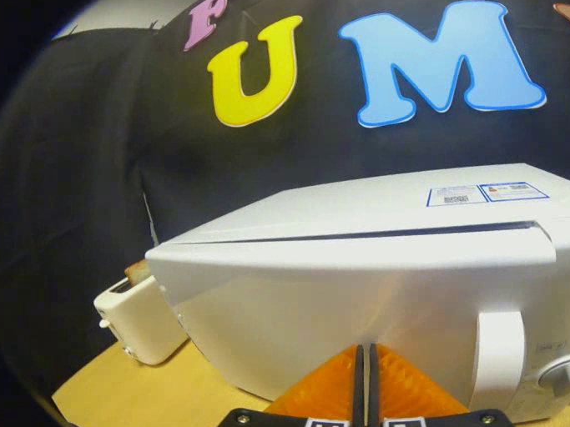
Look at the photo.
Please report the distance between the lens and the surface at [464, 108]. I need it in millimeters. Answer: roughly 360 millimeters
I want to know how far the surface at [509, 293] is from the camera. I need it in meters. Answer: roughly 0.077 meters
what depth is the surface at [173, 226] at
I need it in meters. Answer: roughly 0.887 meters
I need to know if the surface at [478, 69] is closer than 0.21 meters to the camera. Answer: no
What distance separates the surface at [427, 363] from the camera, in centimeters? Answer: roughly 10.8 centimeters
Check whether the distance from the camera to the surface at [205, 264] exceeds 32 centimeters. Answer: no
